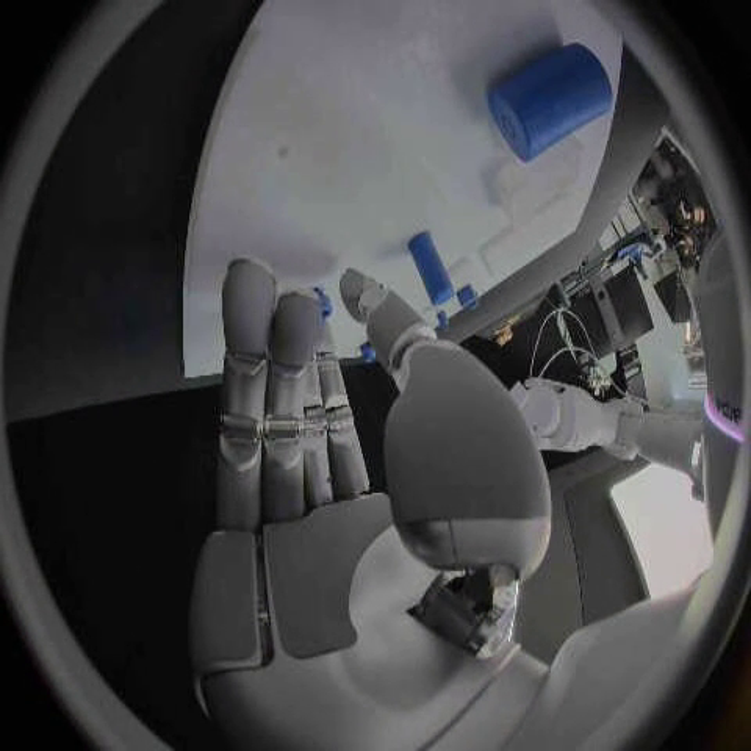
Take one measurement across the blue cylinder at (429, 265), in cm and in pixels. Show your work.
Actual size ≈ 4.0 cm
Opposite edges: (417, 235), (445, 302)
Size in pixels = √((445 − 417)² + (302 − 235)²) = 73 px
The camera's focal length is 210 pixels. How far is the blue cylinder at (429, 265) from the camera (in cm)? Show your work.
Depth = focal length × actual size / size in pixels = 210 × 4.0 / 73 = 11.5 cm
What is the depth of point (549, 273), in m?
0.370
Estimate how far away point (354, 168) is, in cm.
7.9
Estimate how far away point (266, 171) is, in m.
0.064
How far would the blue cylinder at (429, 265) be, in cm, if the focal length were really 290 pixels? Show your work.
Depth = focal length × actual size / size in pixels = 290 × 4.0 / 73 = 15.9 cm
